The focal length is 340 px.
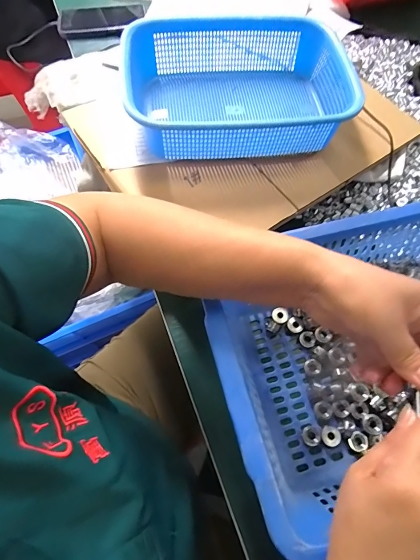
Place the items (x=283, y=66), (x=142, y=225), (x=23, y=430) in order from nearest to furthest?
(x=23, y=430) → (x=142, y=225) → (x=283, y=66)

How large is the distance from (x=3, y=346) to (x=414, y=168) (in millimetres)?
534

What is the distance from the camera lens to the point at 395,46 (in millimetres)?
611

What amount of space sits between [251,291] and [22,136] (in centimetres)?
94.1

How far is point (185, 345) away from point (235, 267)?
0.182 meters

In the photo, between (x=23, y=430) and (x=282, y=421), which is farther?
(x=282, y=421)

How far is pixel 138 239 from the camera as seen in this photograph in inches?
11.36

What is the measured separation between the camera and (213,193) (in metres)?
0.432

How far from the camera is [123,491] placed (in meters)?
0.223

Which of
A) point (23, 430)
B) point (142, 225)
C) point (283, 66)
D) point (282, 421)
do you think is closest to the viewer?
point (23, 430)

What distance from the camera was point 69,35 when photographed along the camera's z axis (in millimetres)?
687

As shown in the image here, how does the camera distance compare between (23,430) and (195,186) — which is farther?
(195,186)

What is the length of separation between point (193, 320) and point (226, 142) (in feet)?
0.729

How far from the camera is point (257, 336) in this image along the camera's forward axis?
42.1 cm

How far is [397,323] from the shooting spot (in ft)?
0.757

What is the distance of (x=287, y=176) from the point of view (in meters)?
0.450

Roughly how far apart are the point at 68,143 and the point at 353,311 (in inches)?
41.22

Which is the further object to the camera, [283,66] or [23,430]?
[283,66]

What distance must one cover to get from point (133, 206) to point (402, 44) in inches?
25.07

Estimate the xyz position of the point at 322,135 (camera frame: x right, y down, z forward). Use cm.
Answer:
(14.4, -18.4, 43.2)

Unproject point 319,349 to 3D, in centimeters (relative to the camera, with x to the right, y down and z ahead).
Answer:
(12.9, 8.2, 39.7)

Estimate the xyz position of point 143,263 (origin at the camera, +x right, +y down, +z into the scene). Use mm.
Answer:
(-58, -14, 302)

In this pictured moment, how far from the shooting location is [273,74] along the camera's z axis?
515 millimetres
